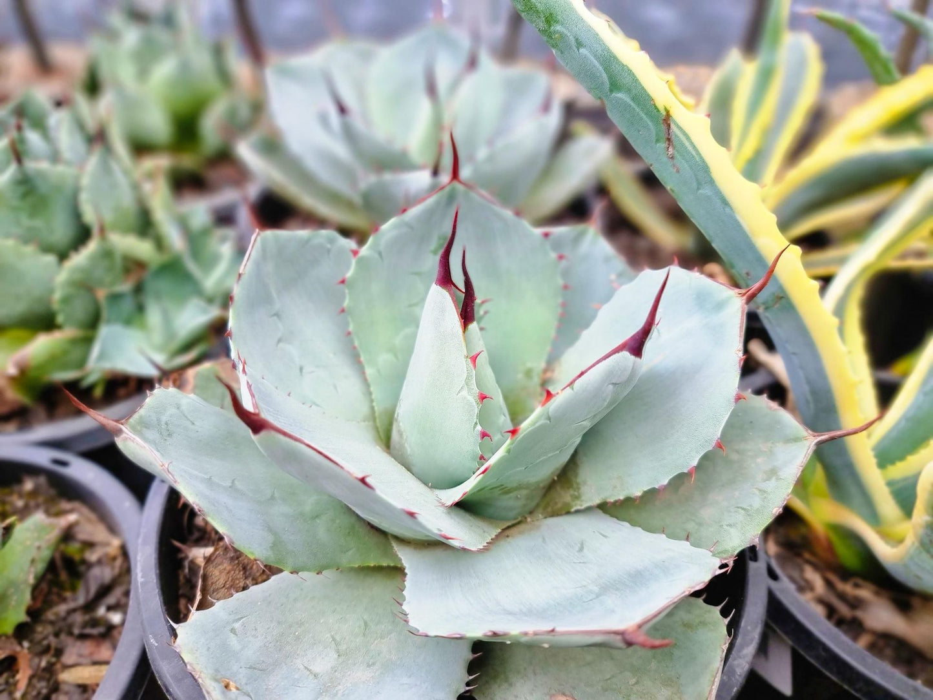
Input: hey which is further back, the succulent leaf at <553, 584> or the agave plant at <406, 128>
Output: The agave plant.
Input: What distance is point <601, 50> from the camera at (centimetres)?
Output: 30.2 cm.
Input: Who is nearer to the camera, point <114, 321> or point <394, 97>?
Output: Point <114, 321>.
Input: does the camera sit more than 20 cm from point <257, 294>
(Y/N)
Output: Y.
